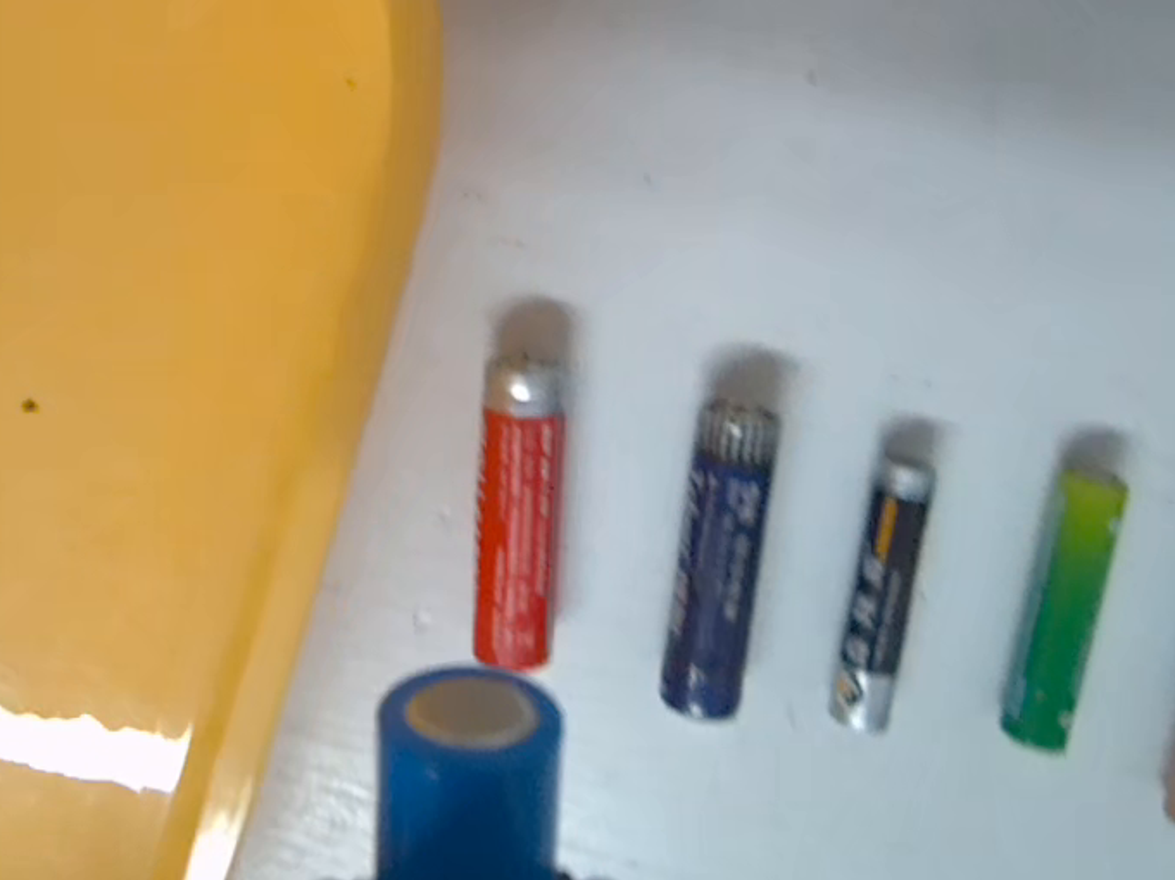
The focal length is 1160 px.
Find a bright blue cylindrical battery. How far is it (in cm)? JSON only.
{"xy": [461, 725], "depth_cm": 8.4}
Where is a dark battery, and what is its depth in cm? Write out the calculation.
Position in the image: (737, 430)
Edge pixels: (697, 717), (740, 404)
Apparent size = √((740 − 697)² + (717 − 404)²) = 316 px
Actual size ≈ 4.8 cm
Depth = focal length × actual size / apparent size = 1160 × 4.8 / 316 = 17.6 cm
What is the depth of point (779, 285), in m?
0.190
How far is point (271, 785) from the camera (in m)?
0.208
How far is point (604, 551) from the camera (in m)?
0.198
